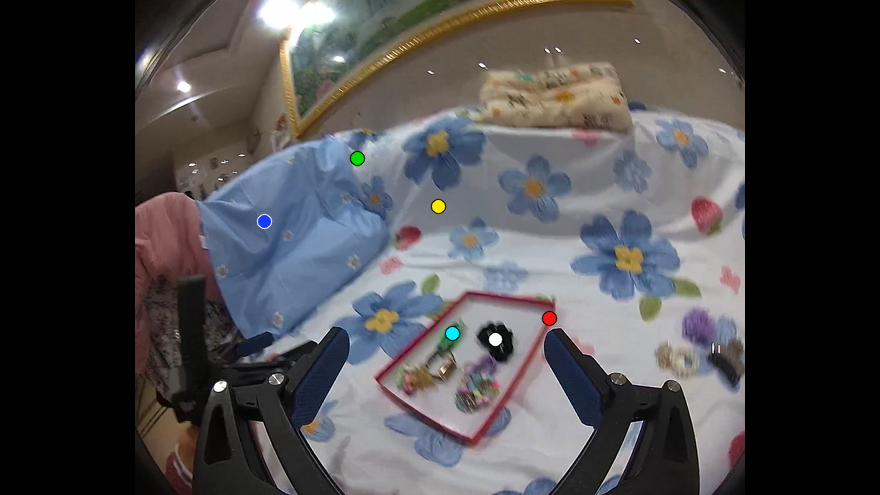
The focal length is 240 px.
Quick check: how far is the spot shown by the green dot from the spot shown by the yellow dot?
Roughly 455mm
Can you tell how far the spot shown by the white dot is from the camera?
Roughly 381mm
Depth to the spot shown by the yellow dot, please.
Roughly 692mm
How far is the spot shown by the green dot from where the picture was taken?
Roughly 853mm
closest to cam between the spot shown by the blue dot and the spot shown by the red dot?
The spot shown by the red dot
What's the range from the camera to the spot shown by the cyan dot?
Roughly 435mm
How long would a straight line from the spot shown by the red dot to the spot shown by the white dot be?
Roughly 100mm
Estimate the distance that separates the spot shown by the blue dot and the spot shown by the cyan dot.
Roughly 724mm
